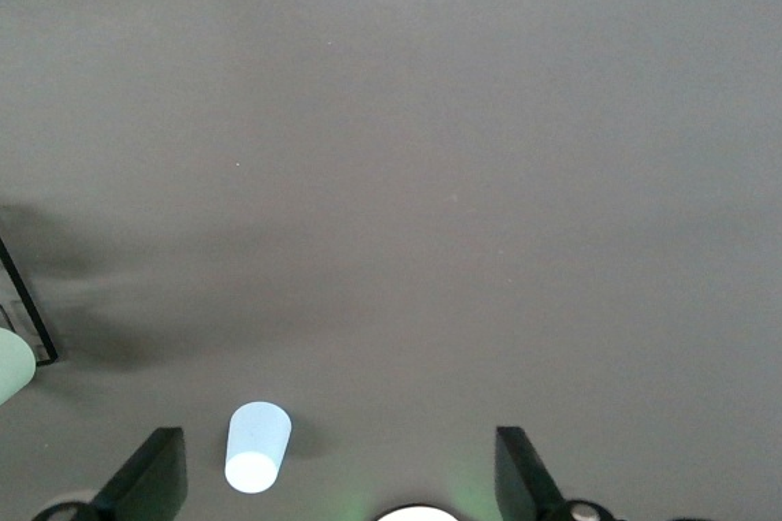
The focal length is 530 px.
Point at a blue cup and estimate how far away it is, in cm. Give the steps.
Position in the image: (259, 446)
Opposite edges: (244, 492), (266, 402)
Span in pixels = √((266 - 244)² + (492 - 402)²) = 93 px
Real span ≈ 10.7 cm
Distance = focal length × real span / span in pixels = 530 × 10.7 / 93 = 61.0 cm
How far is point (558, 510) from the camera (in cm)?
10.7
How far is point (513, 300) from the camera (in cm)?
62.3
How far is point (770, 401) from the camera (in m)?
0.702
